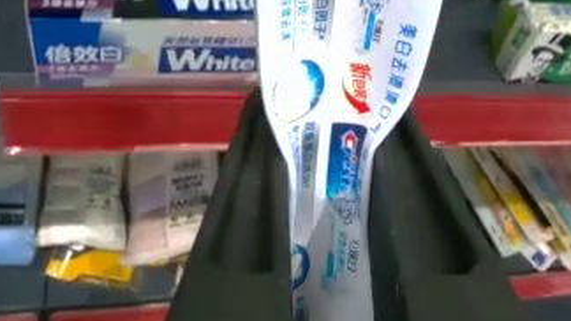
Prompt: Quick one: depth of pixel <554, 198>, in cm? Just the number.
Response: 89.9

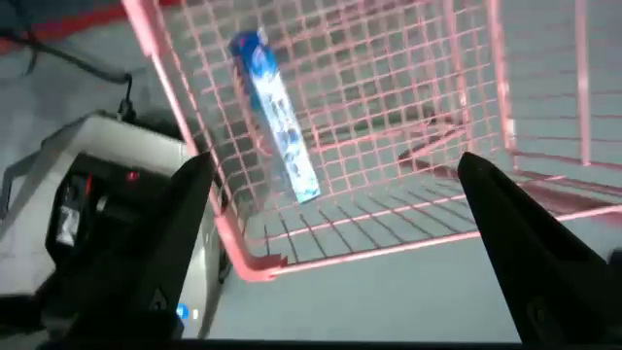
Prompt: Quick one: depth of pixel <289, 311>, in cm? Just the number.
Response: 114.4

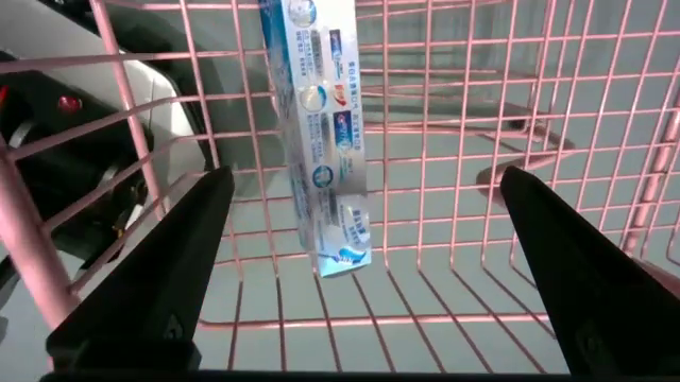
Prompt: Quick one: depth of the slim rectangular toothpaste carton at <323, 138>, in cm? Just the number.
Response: 16.8

